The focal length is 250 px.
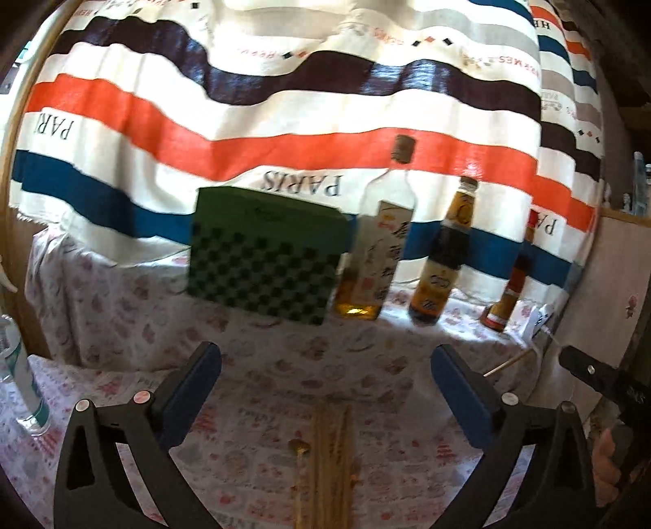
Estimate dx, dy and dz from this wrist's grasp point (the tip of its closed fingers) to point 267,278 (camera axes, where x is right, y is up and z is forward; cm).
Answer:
(-6.3, 2.7, 14.5)

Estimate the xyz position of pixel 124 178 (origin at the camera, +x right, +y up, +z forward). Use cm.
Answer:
(-28.5, 13.3, 25.4)

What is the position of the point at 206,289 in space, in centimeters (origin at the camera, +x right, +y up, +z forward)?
(-14.1, -2.0, 27.6)

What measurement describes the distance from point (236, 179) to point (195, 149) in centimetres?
8.0

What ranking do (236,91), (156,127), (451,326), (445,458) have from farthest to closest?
1. (451,326)
2. (236,91)
3. (445,458)
4. (156,127)

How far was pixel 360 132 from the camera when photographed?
330 mm

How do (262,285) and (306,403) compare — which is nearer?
(262,285)

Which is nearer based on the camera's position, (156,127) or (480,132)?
(156,127)

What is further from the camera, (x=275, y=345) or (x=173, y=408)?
(x=275, y=345)

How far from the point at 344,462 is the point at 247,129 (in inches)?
17.82

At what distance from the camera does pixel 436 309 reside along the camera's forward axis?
372 millimetres

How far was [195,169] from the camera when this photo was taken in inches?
12.02

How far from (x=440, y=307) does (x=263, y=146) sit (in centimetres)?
36.1

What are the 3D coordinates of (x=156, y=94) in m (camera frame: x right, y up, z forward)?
(-0.229, 0.242, 0.216)

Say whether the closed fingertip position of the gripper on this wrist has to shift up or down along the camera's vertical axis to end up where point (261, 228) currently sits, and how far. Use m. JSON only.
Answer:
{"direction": "up", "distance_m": 0.080}

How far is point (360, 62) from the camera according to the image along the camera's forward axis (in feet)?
0.836

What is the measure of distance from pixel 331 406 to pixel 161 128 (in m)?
0.482

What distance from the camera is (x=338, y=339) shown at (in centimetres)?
32.8

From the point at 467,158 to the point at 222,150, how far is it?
375mm

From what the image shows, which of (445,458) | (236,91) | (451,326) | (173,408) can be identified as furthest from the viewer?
(451,326)

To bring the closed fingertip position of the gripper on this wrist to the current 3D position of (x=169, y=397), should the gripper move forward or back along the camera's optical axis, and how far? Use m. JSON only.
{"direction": "back", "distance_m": 0.067}

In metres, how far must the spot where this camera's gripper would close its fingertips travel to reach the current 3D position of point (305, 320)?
0.170

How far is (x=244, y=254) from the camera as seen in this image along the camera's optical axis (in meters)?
0.264

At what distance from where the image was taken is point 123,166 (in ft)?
0.808

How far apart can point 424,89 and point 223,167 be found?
1.043 ft

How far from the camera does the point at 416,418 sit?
11.98 inches

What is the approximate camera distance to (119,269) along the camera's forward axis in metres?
0.281
